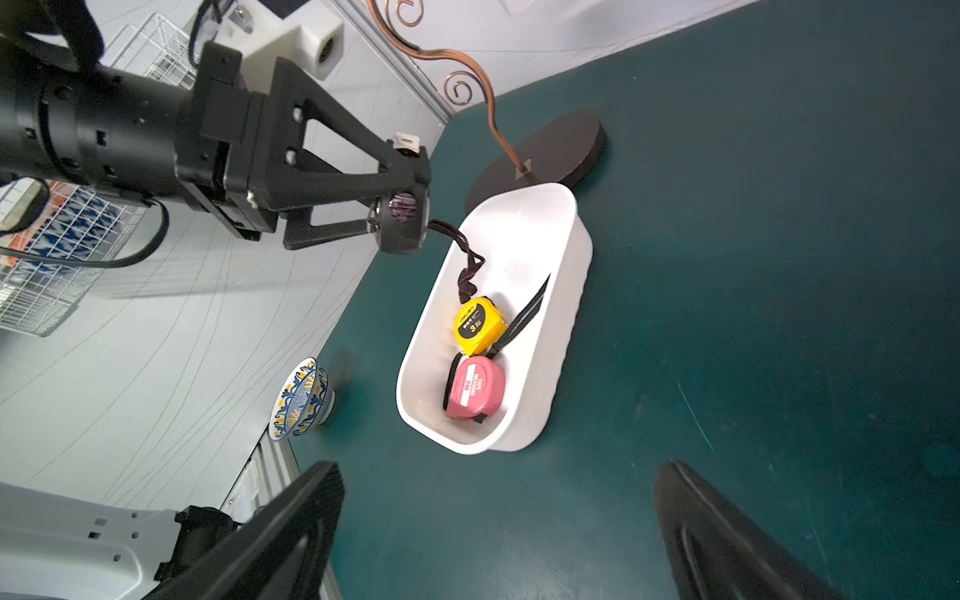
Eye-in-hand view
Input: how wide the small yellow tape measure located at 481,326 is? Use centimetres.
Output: Roughly 5.6 cm.
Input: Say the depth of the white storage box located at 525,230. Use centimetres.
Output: Roughly 41.4 cm.
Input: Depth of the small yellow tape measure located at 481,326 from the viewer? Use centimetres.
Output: Roughly 36.4 cm.
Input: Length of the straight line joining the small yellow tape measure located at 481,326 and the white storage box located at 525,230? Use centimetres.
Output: Roughly 12.8 cm.
